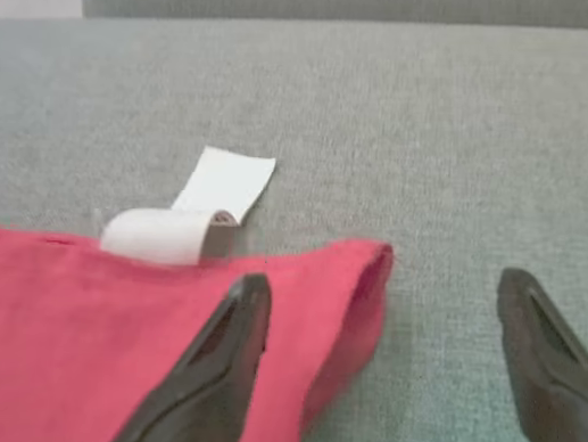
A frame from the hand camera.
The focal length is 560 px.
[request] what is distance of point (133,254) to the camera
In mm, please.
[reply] The camera is 161 millimetres from point (133,254).
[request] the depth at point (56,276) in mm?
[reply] Roughly 160 millimetres from the viewpoint.
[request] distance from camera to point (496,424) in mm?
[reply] Its depth is about 124 millimetres.
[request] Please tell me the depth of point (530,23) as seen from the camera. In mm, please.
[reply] Roughly 368 millimetres.
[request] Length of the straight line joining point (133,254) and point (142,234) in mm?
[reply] My estimate is 6 millimetres.
